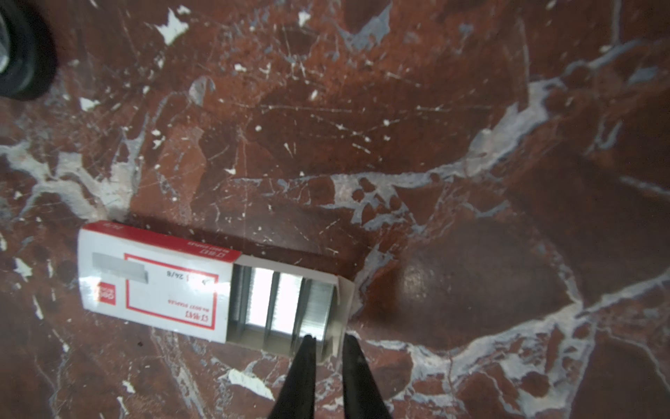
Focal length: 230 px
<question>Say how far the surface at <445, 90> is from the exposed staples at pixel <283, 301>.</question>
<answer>About 4.1 inches, straight-line.</answer>
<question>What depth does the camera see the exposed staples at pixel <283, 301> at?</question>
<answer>About 4.2 inches from the camera.</answer>
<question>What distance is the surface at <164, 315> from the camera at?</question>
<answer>4.3 inches, roughly.</answer>
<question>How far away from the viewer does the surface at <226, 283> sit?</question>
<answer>4.0 inches, roughly.</answer>
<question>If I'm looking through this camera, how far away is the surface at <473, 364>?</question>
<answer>Somewhere near 4.4 inches.</answer>
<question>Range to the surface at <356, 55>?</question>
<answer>About 3.4 inches from the camera.</answer>
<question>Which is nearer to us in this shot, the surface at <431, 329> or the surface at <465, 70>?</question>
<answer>the surface at <465, 70></answer>
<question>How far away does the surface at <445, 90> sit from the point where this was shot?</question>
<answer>The depth is 3.4 inches.</answer>
